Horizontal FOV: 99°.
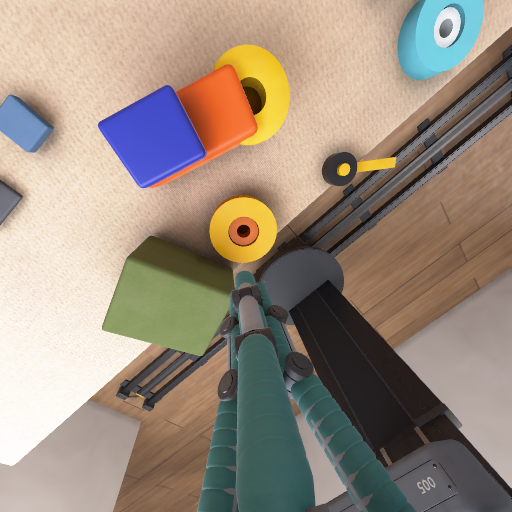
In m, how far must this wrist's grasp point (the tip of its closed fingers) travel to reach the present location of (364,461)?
0.12

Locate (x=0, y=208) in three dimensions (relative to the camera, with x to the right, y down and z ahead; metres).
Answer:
(-0.399, -0.074, 0.337)

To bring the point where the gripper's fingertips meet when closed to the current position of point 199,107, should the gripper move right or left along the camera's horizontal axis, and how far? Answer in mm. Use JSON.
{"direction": "left", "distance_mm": 61}

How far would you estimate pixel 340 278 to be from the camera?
42.13 inches

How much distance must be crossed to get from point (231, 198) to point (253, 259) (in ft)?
0.39

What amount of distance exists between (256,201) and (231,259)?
114 mm

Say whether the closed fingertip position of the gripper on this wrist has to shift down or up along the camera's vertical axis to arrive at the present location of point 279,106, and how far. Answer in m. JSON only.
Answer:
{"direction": "up", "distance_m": 0.224}

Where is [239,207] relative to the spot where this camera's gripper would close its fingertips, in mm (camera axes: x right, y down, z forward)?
(-22, -113, 192)

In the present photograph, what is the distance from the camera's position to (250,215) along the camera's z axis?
374 mm

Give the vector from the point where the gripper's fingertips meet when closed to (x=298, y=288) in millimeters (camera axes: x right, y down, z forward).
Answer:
(215, 129, 884)

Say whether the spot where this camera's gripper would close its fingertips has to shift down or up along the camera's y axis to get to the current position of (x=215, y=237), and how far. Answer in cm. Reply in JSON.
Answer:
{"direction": "up", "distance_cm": 6.3}

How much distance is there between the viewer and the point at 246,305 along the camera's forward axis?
0.12 m

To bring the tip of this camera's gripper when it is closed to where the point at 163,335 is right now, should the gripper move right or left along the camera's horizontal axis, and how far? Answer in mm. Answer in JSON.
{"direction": "left", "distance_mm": 145}

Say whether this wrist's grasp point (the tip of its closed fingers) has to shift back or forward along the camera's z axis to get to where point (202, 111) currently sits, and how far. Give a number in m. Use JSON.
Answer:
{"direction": "forward", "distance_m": 0.088}

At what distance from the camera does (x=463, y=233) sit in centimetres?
137.7

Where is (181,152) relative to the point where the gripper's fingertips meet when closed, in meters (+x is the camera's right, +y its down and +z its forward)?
(-0.078, -0.147, 0.070)

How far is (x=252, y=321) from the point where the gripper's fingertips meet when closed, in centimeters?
6.4

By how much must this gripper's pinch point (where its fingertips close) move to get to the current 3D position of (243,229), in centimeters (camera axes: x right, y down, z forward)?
(-1.8, -8.1, 23.9)

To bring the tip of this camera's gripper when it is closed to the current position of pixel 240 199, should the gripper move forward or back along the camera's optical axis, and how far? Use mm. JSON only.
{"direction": "forward", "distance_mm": 188}

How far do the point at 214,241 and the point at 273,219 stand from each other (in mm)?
112
